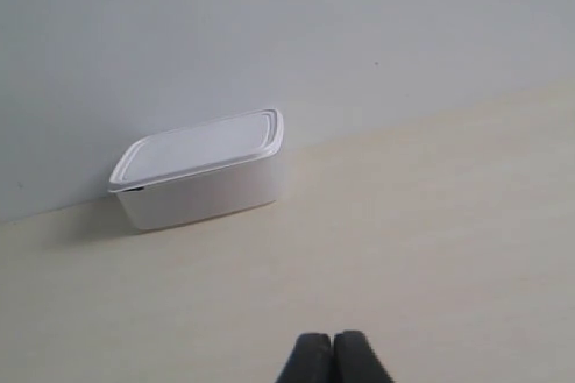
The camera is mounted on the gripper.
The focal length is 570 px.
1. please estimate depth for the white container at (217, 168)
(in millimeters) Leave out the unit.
577
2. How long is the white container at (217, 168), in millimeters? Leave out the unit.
180
